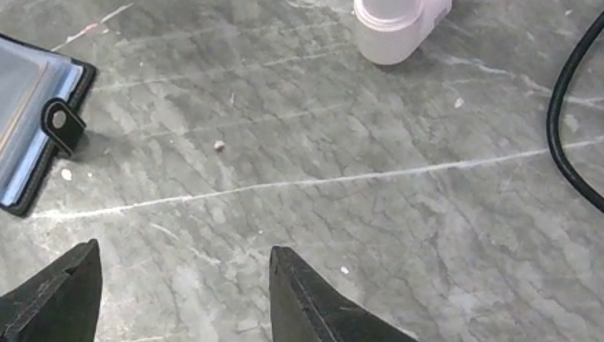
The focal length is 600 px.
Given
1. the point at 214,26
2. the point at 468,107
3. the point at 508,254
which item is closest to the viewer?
the point at 508,254

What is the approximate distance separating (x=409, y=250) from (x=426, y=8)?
0.122m

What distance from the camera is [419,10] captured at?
0.978 ft

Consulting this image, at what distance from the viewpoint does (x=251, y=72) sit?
1.150 feet

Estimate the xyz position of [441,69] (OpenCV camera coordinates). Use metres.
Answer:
(0.073, -0.055, 0.341)

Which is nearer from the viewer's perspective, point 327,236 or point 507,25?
point 327,236

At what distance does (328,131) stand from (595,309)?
0.502 ft

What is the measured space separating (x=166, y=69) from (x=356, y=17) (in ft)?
0.397

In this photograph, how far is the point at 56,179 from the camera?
342 mm

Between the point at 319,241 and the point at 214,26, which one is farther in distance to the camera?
the point at 214,26

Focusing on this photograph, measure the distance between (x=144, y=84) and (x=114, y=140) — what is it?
0.039 metres

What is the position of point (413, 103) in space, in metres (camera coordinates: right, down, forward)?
(0.058, -0.036, 0.336)

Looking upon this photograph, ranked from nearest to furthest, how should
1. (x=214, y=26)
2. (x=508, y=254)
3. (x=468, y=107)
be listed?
1. (x=508, y=254)
2. (x=468, y=107)
3. (x=214, y=26)

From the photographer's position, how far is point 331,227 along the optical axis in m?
0.321

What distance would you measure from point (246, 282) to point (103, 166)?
0.111 metres

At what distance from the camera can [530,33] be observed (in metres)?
0.342

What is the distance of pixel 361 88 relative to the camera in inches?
13.45

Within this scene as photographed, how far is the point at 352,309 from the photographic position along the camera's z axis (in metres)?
0.102

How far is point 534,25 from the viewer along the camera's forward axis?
343 millimetres

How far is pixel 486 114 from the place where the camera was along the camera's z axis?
1.087ft

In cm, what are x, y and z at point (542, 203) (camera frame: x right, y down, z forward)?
(11.7, 1.6, 31.5)

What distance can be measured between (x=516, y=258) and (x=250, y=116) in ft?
0.512
